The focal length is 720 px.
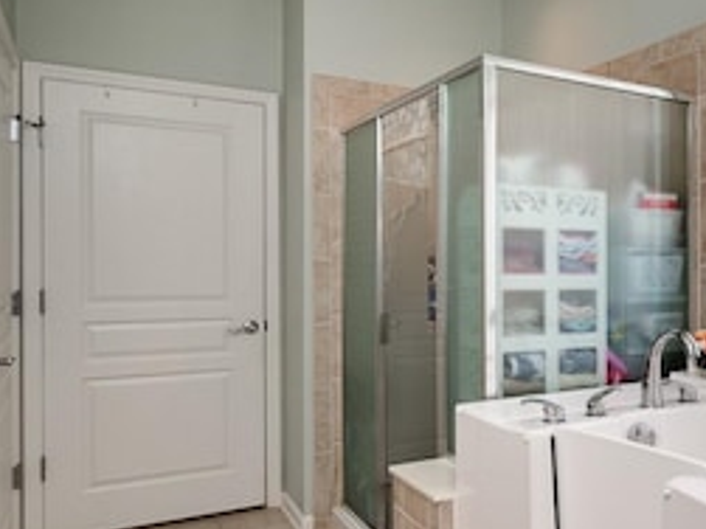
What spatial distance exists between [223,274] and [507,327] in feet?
6.29

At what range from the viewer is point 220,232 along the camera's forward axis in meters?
3.78

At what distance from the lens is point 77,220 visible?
11.9 feet

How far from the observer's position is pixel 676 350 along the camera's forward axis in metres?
2.37

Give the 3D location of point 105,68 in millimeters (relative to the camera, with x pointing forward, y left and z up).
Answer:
(3671, 1023, 880)

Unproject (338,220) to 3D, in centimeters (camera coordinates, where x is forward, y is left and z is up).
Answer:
(356, 2, 21)

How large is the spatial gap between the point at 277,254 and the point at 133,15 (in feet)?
4.14

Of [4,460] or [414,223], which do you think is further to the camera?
[4,460]

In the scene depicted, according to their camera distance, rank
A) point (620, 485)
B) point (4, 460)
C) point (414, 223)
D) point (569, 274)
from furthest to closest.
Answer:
point (4, 460) > point (414, 223) > point (569, 274) > point (620, 485)

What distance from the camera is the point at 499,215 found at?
7.12 ft

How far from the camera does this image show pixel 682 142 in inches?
93.5

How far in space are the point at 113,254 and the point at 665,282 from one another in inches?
97.2

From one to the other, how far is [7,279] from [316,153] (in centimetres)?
132

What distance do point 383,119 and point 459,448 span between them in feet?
5.06

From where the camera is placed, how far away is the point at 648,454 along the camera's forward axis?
1.38 m

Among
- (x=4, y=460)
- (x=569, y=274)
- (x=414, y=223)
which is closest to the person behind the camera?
(x=569, y=274)

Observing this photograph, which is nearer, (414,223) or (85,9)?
(414,223)

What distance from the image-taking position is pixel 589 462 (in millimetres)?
1569

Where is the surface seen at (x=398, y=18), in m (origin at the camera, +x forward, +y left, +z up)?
(3.61, -0.26, 1.21)

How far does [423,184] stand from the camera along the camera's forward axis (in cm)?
266

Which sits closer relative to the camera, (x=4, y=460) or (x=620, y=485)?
(x=620, y=485)

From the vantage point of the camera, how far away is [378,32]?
11.8ft

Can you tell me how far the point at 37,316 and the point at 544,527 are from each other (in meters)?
2.62
